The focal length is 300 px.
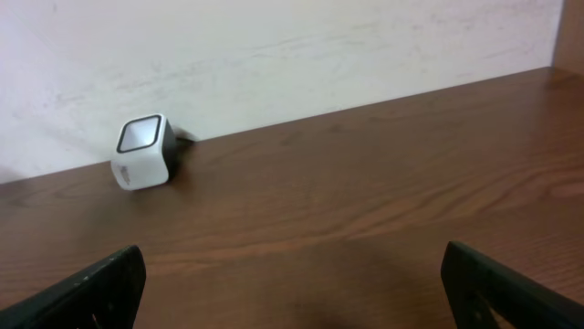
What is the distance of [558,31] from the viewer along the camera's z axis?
0.565 m

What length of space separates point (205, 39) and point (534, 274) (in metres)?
0.553

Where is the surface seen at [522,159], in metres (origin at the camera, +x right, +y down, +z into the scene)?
(0.299, -0.005, 0.376)

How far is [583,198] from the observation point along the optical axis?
1.004 feet

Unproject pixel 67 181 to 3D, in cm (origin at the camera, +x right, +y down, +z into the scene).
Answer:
(-44.2, 3.6, 58.6)

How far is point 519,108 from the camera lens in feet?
1.588

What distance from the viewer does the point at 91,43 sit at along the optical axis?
51.7 cm

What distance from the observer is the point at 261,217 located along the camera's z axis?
1.241 ft

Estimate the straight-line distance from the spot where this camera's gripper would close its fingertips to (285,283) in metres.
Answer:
0.211

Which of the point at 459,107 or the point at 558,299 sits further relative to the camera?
the point at 459,107

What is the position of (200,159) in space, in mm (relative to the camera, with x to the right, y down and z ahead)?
(-166, -7, 553)

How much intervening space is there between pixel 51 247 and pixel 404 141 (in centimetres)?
54.2

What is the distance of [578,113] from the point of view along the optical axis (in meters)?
0.439

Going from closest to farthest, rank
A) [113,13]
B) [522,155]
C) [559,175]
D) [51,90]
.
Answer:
[559,175] < [522,155] < [113,13] < [51,90]

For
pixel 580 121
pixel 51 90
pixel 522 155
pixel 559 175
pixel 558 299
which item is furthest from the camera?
pixel 51 90

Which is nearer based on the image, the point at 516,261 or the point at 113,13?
the point at 516,261

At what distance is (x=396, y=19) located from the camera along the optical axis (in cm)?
53.6

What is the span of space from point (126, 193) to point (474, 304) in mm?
532

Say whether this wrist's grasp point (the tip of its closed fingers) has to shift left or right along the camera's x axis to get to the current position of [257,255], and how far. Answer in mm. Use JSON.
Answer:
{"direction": "left", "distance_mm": 35}

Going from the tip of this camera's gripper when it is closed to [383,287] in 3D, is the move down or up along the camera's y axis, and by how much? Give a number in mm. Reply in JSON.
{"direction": "down", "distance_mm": 77}

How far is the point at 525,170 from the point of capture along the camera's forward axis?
359mm

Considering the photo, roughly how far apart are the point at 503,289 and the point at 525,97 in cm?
58.7

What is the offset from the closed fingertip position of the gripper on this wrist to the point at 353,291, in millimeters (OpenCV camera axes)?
(59, 81, 174)

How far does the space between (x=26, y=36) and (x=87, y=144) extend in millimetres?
211

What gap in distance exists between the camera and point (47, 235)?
440mm

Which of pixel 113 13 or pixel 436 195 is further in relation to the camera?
pixel 113 13

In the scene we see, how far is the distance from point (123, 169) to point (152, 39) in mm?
235
